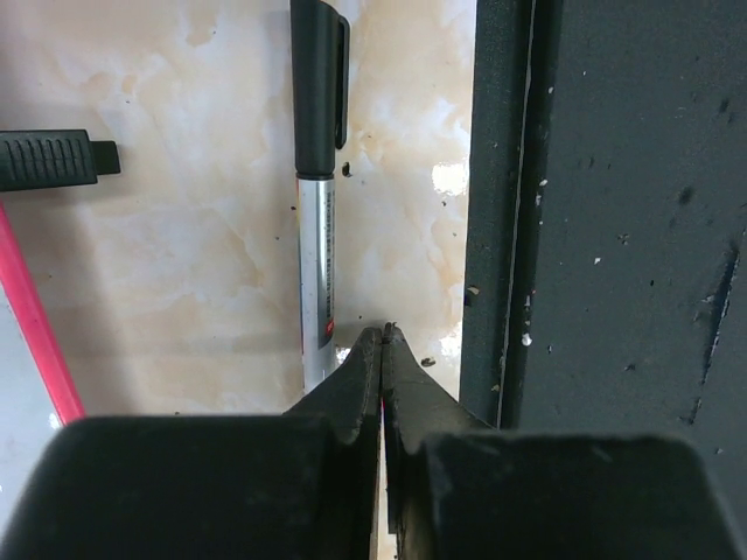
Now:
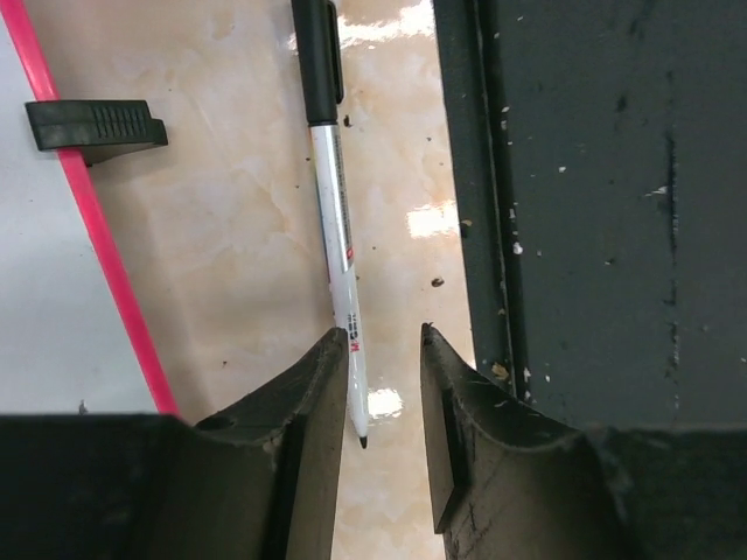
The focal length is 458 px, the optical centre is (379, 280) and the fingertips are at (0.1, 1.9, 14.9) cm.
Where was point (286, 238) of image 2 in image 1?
[258, 294]
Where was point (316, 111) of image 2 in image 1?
[307, 162]
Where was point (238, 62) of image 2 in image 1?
[217, 78]
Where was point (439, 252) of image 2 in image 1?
[435, 331]
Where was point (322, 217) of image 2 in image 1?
[302, 284]
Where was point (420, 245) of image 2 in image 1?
[415, 321]
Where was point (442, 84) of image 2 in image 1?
[471, 140]
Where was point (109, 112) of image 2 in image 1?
[31, 148]
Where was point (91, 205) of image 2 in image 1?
[9, 258]
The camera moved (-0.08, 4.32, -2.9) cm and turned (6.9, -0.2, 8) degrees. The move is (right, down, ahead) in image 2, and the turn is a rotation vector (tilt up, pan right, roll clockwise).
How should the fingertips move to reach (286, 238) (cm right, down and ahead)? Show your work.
In image 1: (258, 294)
Lens distortion: small
With the camera's turn undone = (258, 294) rotated by (-6.9, 0.2, -8) degrees = (265, 366)
Disparity in y = 366 - 238 = 128 px
Pixels from centre = 366 - 280 = 86 px
Depth = (focal length * move down - pixels from centre * move ahead) / disparity = (458 * 4.32 - 86 * (-2.9)) / 128 = (1978.56 - (-249.4)) / 128 = 2227.96 / 128 = 17.4 cm
Right of the camera = (x - centre x) * depth / focal length = (286 - 379) * 17.4 / 458 = -3.5 cm
Down from the camera = (y - centre y) * depth / focal length = (238 - 280) * 17.4 / 458 = -1.6 cm
Offset = (right, down, depth) - fingertips = (-3.5, -1.6, 17.4) - (0.1, 1.9, 14.9) = (-3.6, -3.5, 2.5) cm
Between the fingers? no
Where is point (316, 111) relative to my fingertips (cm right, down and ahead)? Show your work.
In image 1: (307, 162)
Lens distortion: small
With the camera's turn undone = (307, 162) rotated by (-6.9, 0.2, -8) degrees = (299, 230)
Disparity in y = 230 - 111 = 119 px
Pixels from centre = 230 - 280 = -50 px
Depth = (focal length * move down - pixels from centre * move ahead) / disparity = (458 * 4.32 - (-50) * (-2.9)) / 119 = (1978.56 - 145) / 119 = 1833.56 / 119 = 15.4 cm
Right of the camera = (x - centre x) * depth / focal length = (316 - 379) * 15.4 / 458 = -2.1 cm
Down from the camera = (y - centre y) * depth / focal length = (111 - 280) * 15.4 / 458 = -5.7 cm
Offset = (right, down, depth) - fingertips = (-2.1, -5.7, 15.4) - (0.1, 1.9, 14.9) = (-2.2, -7.6, 0.5) cm
Between the fingers? no
